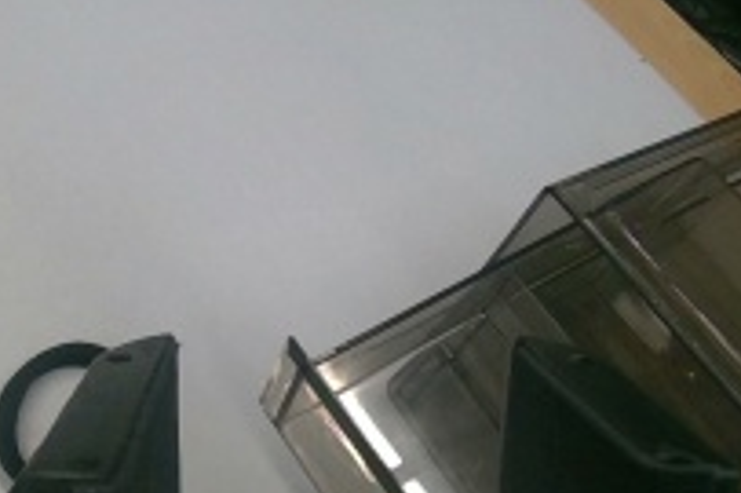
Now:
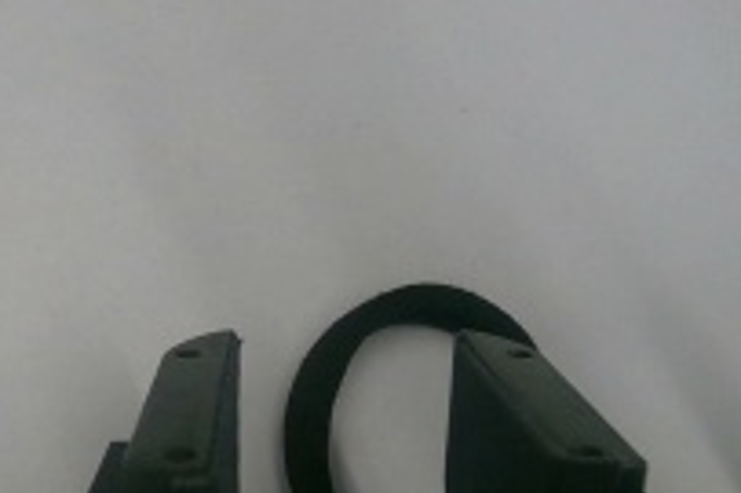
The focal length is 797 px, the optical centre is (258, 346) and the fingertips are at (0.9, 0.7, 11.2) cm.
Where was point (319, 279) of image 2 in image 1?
[2, 348]
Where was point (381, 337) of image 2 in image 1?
[43, 379]
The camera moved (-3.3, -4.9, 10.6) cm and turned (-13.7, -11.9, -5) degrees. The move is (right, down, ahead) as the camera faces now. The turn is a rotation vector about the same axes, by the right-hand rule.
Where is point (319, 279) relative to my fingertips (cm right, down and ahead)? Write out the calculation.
Match in image 1: (2, 348)
Lens distortion: small
With the camera's turn undone = (2, 348) rotated by (13.7, 11.9, 5) degrees = (180, 142)
Disparity in x = 180 - 319 = -139 px
Pixels from centre = 180 - 258 = -78 px
Depth = (focal length * move right - pixels from centre * move ahead) / disparity = (797 * (-3.3) - (-78) * 10.6) / (-139) = (-2630.1 - (-826.8)) / (-139) = -1803.3 / (-139) = 13.0 cm
Right of the camera = (x - centre x) * depth / focal length = (319 - 258) * 13.0 / 797 = 1.0 cm
Down from the camera = (y - centre y) * depth / focal length = (279 - 346) * 13.0 / 797 = -1.1 cm
Offset = (right, down, depth) - fingertips = (1.0, -1.1, 13.0) - (0.9, 0.7, 11.2) = (0.1, -1.8, 1.8) cm
Between the fingers? no
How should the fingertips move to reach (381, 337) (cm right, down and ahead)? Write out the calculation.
Match in image 1: (43, 379)
Lens distortion: small
With the camera's turn undone = (43, 379) rotated by (13.7, 11.9, 5) degrees = (218, 176)
Disparity in x = 218 - 381 = -163 px
Pixels from centre = 218 - 258 = -40 px
Depth = (focal length * move right - pixels from centre * move ahead) / disparity = (797 * (-3.3) - (-40) * 10.6) / (-163) = (-2630.1 - (-424)) / (-163) = -2206.1 / (-163) = 13.5 cm
Right of the camera = (x - centre x) * depth / focal length = (381 - 258) * 13.5 / 797 = 2.1 cm
Down from the camera = (y - centre y) * depth / focal length = (337 - 346) * 13.5 / 797 = -0.2 cm
Offset = (right, down, depth) - fingertips = (2.1, -0.2, 13.5) - (0.9, 0.7, 11.2) = (1.2, -0.9, 2.3) cm
Between the fingers? no
